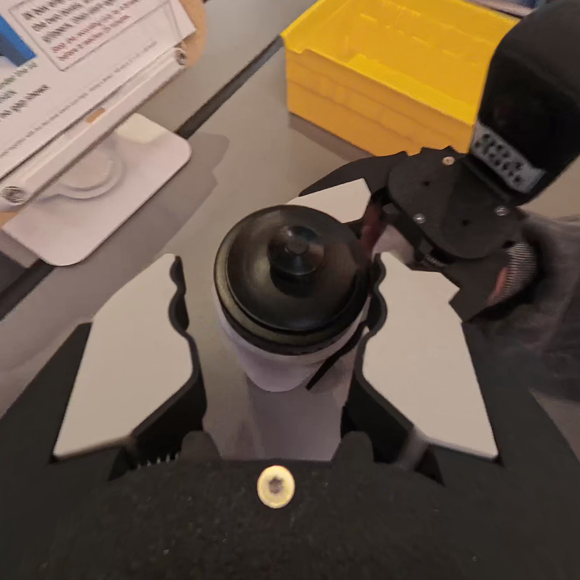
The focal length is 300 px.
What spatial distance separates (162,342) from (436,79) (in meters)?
0.574

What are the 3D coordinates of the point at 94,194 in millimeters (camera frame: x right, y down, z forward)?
(-237, -116, 355)

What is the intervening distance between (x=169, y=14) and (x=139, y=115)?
0.571 feet

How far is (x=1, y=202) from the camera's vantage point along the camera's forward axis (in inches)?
8.10

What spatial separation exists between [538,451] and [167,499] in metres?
0.067

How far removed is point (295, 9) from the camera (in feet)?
1.725

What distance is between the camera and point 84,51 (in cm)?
22.7

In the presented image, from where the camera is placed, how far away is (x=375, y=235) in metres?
0.208

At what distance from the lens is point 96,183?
35.7cm

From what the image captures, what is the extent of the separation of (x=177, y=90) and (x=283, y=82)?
16.2 cm

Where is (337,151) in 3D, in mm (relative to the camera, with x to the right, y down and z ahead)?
(65, -195, 415)

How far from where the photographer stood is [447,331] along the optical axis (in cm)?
8.6

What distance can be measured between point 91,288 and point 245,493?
0.347 m

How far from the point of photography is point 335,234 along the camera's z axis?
0.129 m

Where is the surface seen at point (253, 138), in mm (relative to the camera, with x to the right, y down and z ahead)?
(-52, -214, 414)

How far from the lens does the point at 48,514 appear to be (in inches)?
1.96

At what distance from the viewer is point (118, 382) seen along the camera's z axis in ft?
0.230

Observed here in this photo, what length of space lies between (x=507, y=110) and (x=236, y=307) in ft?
0.442
